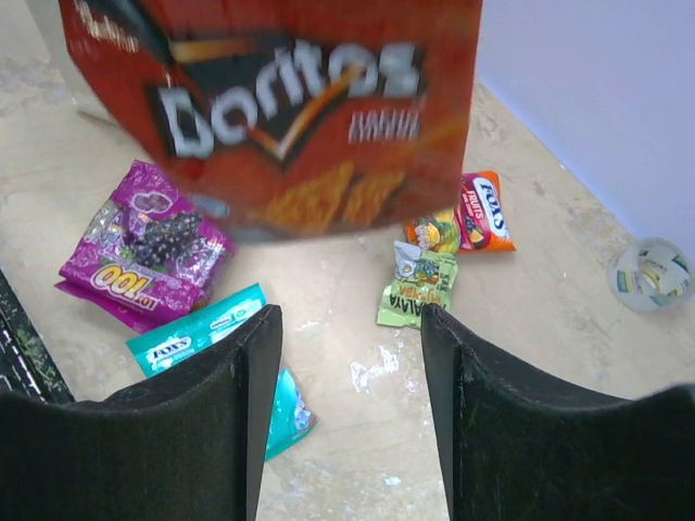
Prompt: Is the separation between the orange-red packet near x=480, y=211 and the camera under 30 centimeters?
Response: no

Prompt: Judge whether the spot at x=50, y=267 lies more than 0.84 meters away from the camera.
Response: no

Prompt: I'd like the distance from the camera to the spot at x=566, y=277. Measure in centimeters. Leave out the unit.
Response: 57.8

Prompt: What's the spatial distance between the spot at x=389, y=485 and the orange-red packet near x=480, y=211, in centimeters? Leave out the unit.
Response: 34.1

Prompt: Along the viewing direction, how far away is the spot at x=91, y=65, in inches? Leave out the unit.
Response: 6.5

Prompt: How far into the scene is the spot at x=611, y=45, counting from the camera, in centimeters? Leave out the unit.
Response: 53.7

